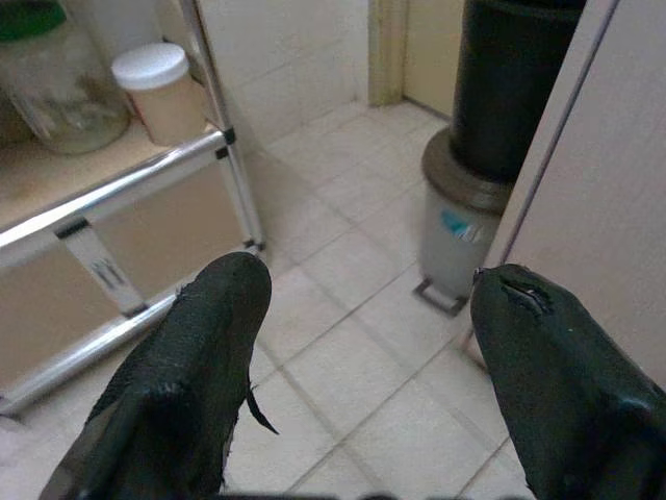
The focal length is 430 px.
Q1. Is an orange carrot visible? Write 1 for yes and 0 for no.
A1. 0

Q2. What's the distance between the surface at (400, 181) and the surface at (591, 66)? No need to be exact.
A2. 85cm

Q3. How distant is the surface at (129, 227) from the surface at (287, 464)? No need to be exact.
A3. 50cm

